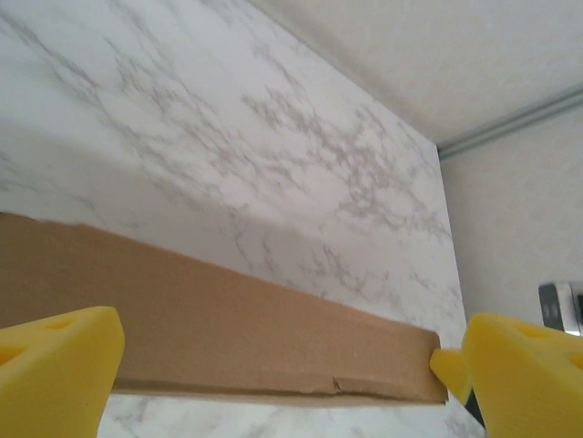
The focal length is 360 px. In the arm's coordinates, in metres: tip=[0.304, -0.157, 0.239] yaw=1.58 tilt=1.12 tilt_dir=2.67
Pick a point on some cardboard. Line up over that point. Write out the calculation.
Cardboard: at (213, 330)
Going straight down, the gripper lands at: (176, 340)
Offset right in the image ≈ 0.016 m
Offset up in the image ≈ 0.005 m
Image right, in the arm's axes = (cos(yaw), sin(yaw)) = (cos(1.58), sin(1.58)) = (-0.009, 1.000)
Image up, in the arm's axes = (-sin(yaw), cos(yaw)) = (-1.000, -0.009)
Move = offset right * image right + offset up * image up = 0.016 * (-0.009, 1.000) + 0.005 * (-1.000, -0.009) = (-0.005, 0.016) m
New position = tip + move = (0.304, -0.157) + (-0.005, 0.016) = (0.299, -0.141) m
Length of the move = sqrt((-0.005)^2 + 0.016^2) = 0.017 m
Lined up before moving (within 0.02 m)? 0.017 < 0.02, so yes
